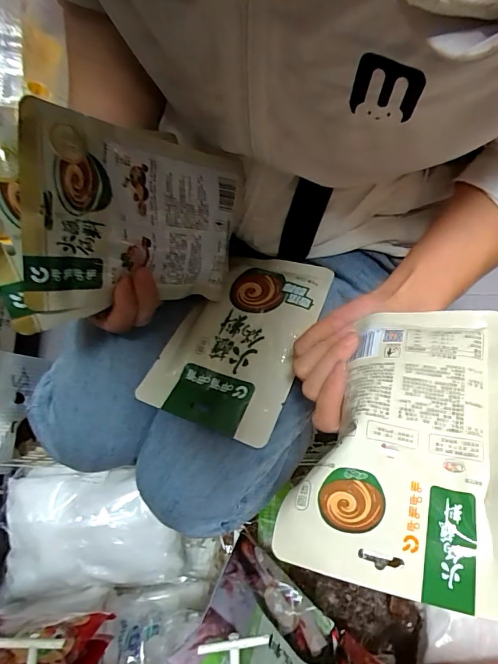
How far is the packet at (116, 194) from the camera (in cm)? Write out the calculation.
Edge pixels: (19, 200), (240, 200)
Real size ~ 17.0 cm
Size in pixels = 240 - 19 = 221 px
Focal length ~ 410 px
Depth = focal length * real size / size in pixels = 410 * 17.0 / 221 = 31.5 cm
